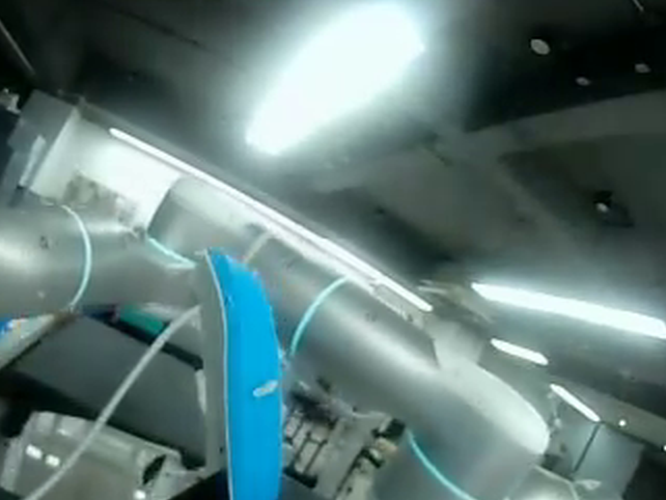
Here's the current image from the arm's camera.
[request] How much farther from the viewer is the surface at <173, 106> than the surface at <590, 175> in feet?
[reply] Around 6.6 ft deeper.
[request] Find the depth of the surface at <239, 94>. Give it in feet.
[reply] Roughly 14.2 ft.
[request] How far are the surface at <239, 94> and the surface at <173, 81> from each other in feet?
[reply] roughly 2.9 ft
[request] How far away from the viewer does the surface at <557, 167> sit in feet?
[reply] 10.6 ft.
